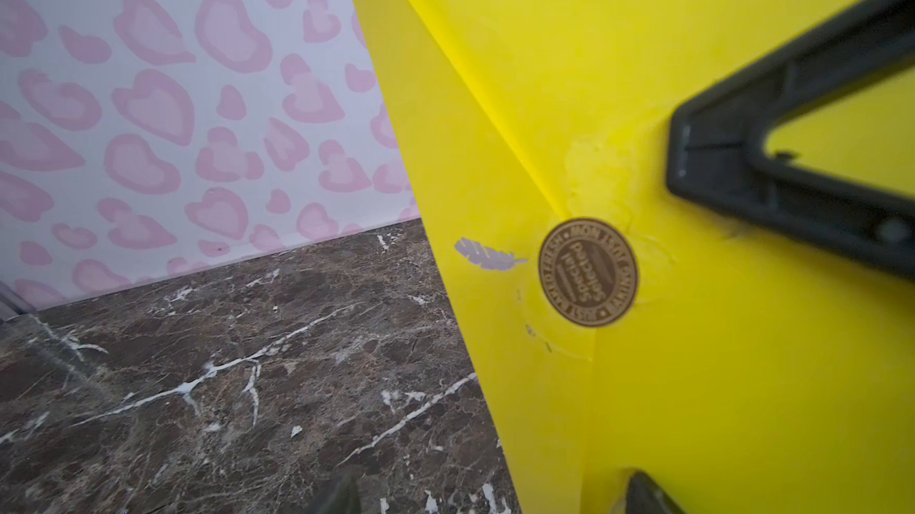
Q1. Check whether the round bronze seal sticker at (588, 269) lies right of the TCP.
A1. Yes

